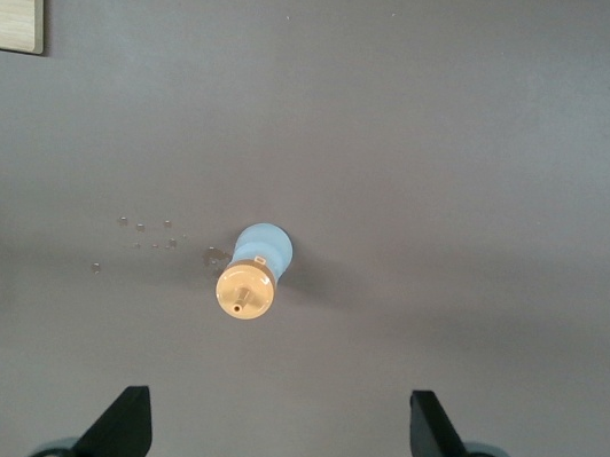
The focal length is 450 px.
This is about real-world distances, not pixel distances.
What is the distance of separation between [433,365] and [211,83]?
0.46 meters

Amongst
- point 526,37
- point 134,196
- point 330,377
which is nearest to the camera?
point 526,37

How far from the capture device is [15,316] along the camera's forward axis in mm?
600

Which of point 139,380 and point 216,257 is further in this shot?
point 139,380

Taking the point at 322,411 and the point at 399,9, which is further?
the point at 322,411

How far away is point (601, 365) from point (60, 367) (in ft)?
2.41

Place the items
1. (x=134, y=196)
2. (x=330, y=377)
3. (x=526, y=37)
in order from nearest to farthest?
1. (x=526, y=37)
2. (x=134, y=196)
3. (x=330, y=377)

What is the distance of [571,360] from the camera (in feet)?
1.88

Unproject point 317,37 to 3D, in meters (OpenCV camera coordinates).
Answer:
(0.014, -0.217, 0.507)

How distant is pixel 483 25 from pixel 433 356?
40.8cm

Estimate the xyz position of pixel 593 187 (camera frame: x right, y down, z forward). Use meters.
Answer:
(0.348, -0.050, 0.525)

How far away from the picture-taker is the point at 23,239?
0.58 meters

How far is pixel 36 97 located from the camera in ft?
1.76

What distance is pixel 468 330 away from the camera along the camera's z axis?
0.57 meters

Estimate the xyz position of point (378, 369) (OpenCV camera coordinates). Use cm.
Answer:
(9.9, 18.9, 58.9)

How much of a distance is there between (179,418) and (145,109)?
0.42m

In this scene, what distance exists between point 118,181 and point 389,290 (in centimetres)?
36.5

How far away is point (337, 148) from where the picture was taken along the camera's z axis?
0.53 m

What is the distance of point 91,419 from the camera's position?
0.63m

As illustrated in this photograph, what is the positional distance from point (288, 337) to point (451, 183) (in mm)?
285

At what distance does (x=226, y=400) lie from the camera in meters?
0.61

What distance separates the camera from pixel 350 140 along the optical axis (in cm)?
52.8

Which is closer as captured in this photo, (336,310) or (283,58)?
(283,58)
